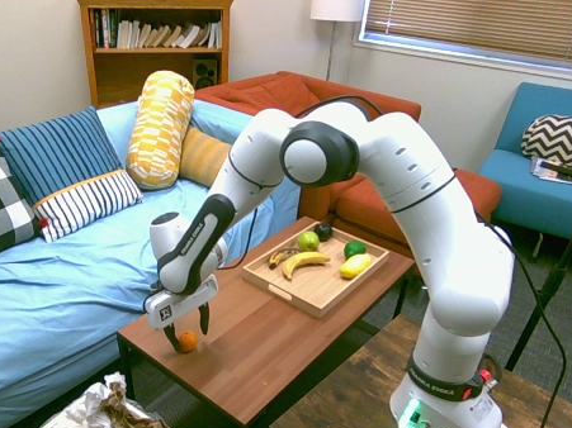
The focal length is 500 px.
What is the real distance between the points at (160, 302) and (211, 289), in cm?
15.2
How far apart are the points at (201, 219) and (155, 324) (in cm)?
33.2
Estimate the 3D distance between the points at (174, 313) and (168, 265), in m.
0.21
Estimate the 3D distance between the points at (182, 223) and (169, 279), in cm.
14.5
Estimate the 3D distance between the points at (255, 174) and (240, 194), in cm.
4.8
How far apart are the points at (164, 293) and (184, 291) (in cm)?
15.6
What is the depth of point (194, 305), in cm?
123.8
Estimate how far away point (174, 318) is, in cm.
120.6
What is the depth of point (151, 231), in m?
1.12
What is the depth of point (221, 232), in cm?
95.2
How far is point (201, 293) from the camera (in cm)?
124.1
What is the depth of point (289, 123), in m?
0.86
